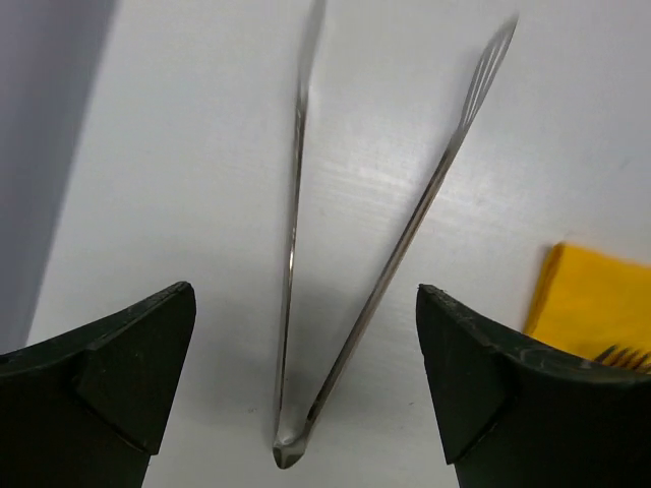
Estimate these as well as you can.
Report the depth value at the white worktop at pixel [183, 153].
233 mm

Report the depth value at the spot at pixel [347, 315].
231 mm

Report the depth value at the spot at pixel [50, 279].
244 mm

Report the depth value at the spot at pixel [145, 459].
111 mm

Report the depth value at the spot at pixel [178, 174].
234 mm

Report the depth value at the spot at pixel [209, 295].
236 mm

